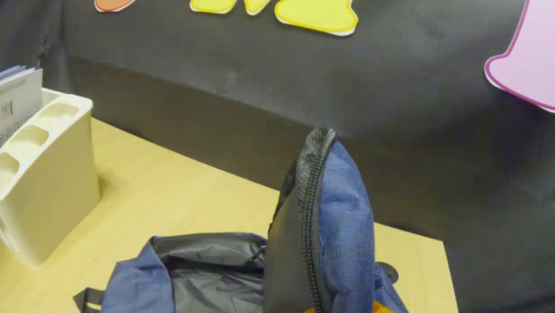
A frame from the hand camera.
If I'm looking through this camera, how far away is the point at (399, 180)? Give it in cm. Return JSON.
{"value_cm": 47.3}
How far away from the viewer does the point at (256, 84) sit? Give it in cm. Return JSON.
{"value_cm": 51.8}
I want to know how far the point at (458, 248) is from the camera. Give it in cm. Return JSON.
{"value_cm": 46.3}
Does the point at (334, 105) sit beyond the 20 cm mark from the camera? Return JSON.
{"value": true}
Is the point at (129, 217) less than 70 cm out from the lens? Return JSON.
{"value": true}
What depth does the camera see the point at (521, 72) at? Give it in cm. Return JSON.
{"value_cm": 30.3}
